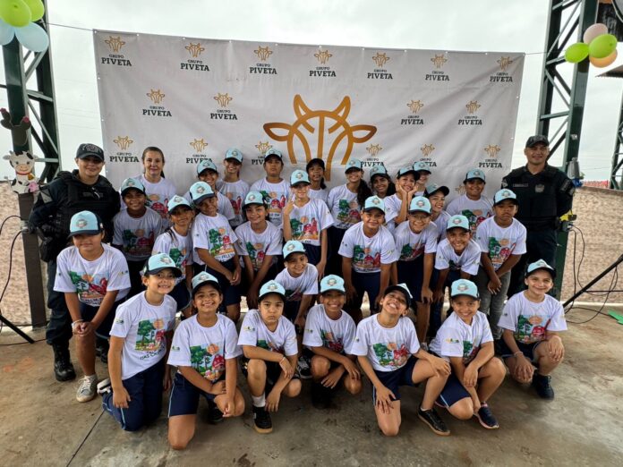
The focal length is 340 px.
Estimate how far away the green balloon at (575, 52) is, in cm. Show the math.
Endpoints: (564, 52), (589, 52)
True span ≈ 29.9 cm
Span in pixels = 589 - 564 = 25 px
Depth = focal length · true span / span in pixels = 340 · 29.9 / 25 = 406.6 cm
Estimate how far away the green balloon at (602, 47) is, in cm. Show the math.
Endpoints: (588, 45), (617, 45)
True span ≈ 33.4 cm
Span in pixels = 617 - 588 = 29 px
Depth = focal length · true span / span in pixels = 340 · 33.4 / 29 = 391.6 cm
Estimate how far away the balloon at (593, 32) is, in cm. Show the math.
Endpoints: (582, 39), (606, 26)
True span ≈ 32.6 cm
Span in pixels = √((606 - 582)² + (39 - 26)²) = 27 px
Depth = focal length · true span / span in pixels = 340 · 32.6 / 27 = 410.5 cm
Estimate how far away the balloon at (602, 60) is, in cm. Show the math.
Endpoints: (589, 62), (617, 55)
True span ≈ 35.2 cm
Span in pixels = √((617 - 589)² + (62 - 55)²) = 29 px
Depth = focal length · true span / span in pixels = 340 · 35.2 / 29 = 412.7 cm
